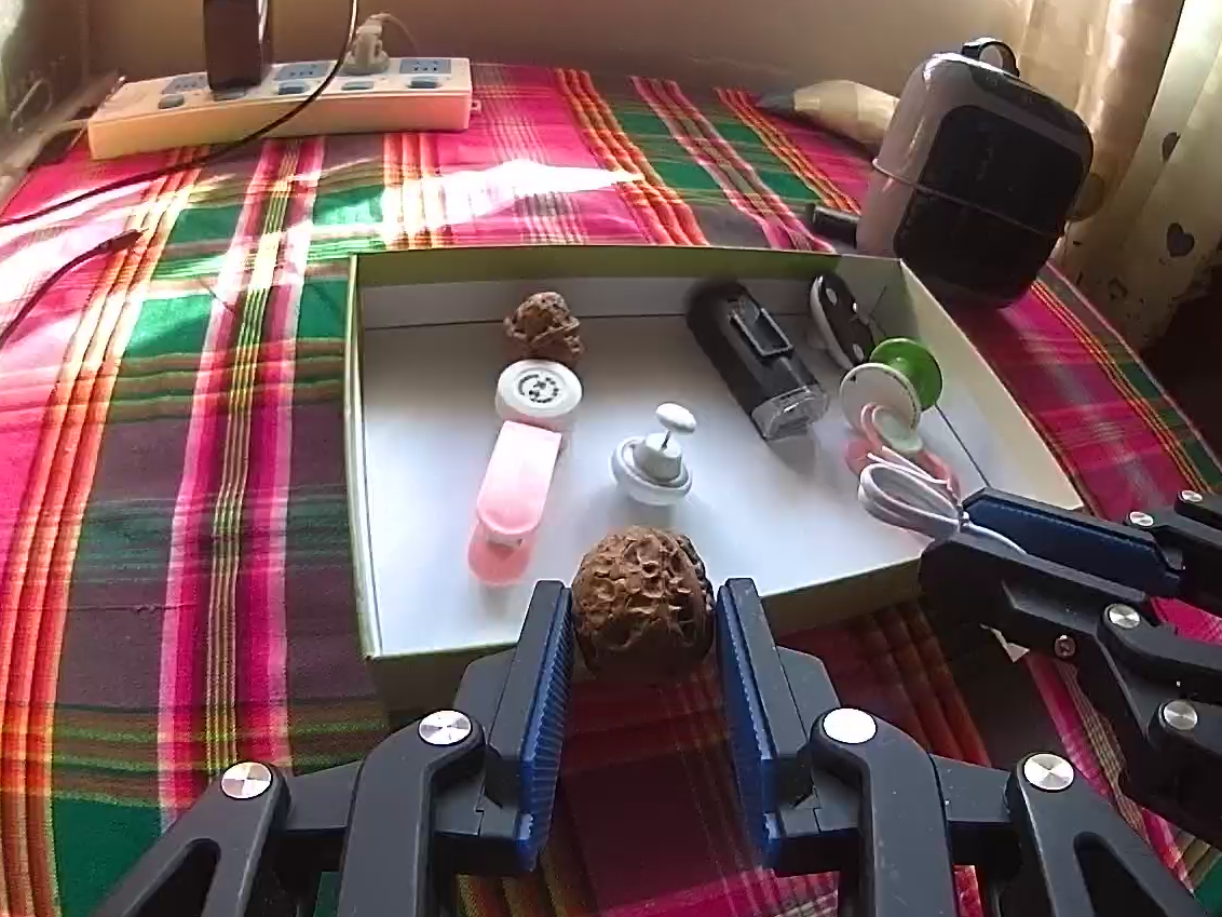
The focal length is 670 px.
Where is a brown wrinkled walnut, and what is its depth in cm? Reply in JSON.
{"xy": [641, 602], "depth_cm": 10.9}
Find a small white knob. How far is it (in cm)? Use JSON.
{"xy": [656, 464], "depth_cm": 19.9}
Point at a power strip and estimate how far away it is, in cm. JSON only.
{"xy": [281, 105], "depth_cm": 31.3}
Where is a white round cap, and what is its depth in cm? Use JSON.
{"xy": [540, 389], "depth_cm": 20.6}
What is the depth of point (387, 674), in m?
0.13
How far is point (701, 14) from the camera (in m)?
0.52
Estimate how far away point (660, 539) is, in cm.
11.9
